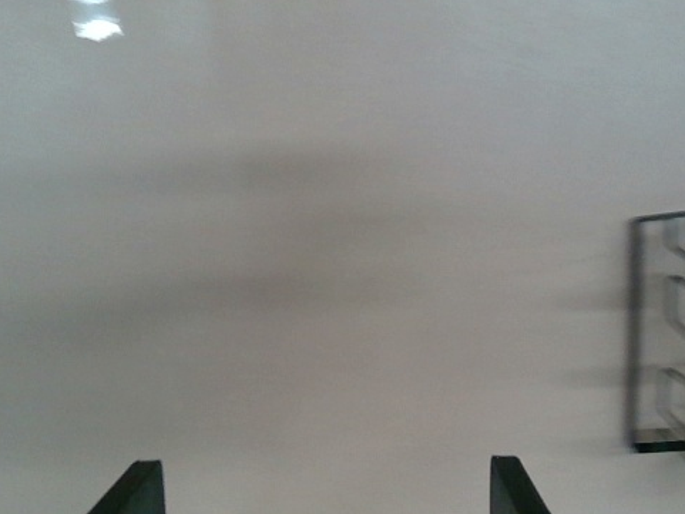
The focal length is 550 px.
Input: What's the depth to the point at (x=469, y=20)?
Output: Roughly 16.3 inches
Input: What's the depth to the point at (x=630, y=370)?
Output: Roughly 19.2 inches
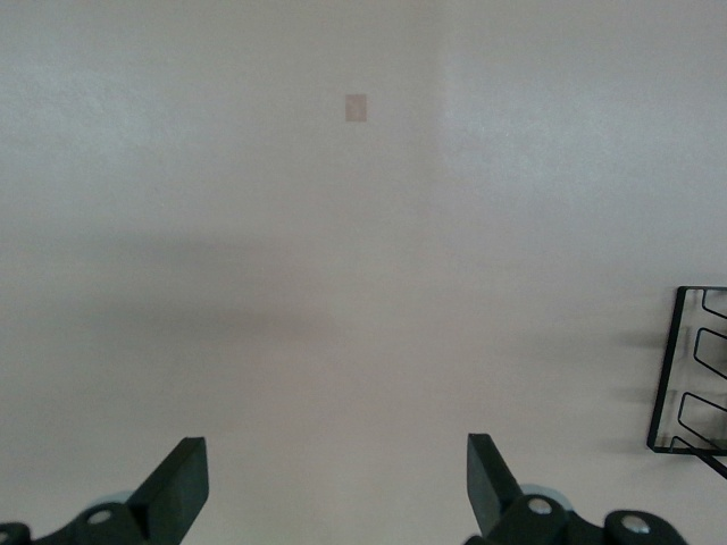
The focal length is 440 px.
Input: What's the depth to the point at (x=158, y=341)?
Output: Roughly 22.0 inches
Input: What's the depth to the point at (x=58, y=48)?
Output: Roughly 19.1 inches
